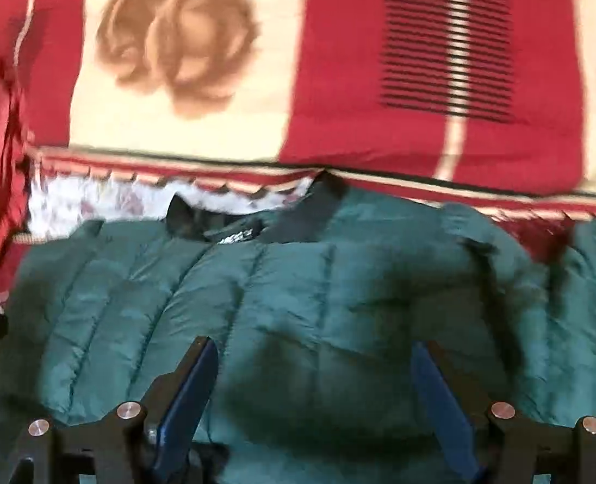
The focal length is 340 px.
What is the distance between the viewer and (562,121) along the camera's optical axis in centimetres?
21.9

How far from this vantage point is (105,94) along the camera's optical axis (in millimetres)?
300

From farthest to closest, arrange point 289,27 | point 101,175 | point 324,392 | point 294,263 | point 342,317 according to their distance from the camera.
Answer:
point 101,175
point 289,27
point 294,263
point 342,317
point 324,392

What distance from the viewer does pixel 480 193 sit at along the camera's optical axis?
0.856 ft

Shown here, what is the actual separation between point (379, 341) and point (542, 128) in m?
0.238

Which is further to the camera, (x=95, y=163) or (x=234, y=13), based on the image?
(x=95, y=163)

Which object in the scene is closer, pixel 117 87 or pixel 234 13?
pixel 234 13

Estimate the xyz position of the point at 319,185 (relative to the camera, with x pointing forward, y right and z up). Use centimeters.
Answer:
(27.0, 1.7, 4.6)

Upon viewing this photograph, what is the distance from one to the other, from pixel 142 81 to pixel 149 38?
4.8cm

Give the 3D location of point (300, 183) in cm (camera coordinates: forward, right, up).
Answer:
(29.1, 0.2, 5.1)

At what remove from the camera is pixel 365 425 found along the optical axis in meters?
0.139

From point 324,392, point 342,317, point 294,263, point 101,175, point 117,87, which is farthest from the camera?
point 101,175

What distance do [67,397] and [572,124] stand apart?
1.470 feet

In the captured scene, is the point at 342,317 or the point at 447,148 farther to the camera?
the point at 447,148

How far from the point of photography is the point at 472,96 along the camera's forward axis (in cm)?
23.6

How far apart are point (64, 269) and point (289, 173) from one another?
0.211 metres

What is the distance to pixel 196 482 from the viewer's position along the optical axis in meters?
0.131

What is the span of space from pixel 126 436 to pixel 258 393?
0.100 metres

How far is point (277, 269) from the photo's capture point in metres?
0.209

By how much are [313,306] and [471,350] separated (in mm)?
91

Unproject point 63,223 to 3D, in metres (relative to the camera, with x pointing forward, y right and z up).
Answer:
(0.371, -0.314, 0.028)

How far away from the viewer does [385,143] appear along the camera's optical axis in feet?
0.859

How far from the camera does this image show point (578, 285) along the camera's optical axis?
0.148 m
